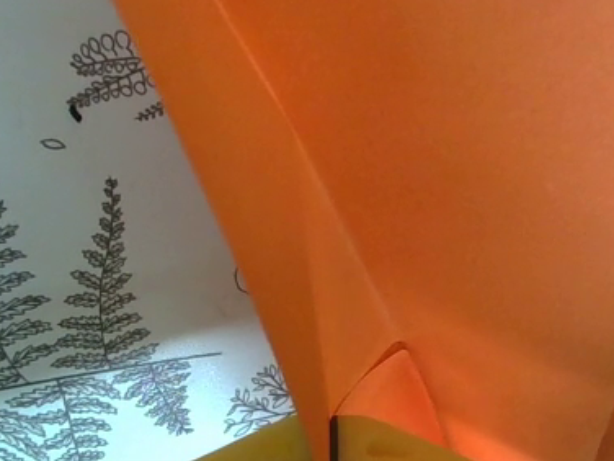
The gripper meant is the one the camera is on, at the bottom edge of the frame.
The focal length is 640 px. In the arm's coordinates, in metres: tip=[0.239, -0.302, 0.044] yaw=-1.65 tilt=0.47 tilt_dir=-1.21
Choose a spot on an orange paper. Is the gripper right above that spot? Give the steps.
Orange paper: pixel (444, 44)
Going straight down, the gripper lands at: (261, 360)
Offset right in the picture ≈ 0.022 m
Offset up in the picture ≈ 0.057 m
Picture right, in the arm's axes = (cos(yaw), sin(yaw)) = (cos(-1.65), sin(-1.65)) = (-0.079, -0.997)
Picture up, in the arm's axes = (-sin(yaw), cos(yaw)) = (0.997, -0.079)
Move = offset right × picture right + offset up × picture up = 0.022 × (-0.079, -0.997) + 0.057 × (0.997, -0.079) = (0.055, -0.026) m
Target = tip + move = (0.239, -0.302) + (0.055, -0.026) = (0.294, -0.328) m
Distance to move = √(0.055² + (-0.026)²) = 0.061 m
Lined up (within 0.02 m)? 0.061 ≥ 0.02, so no
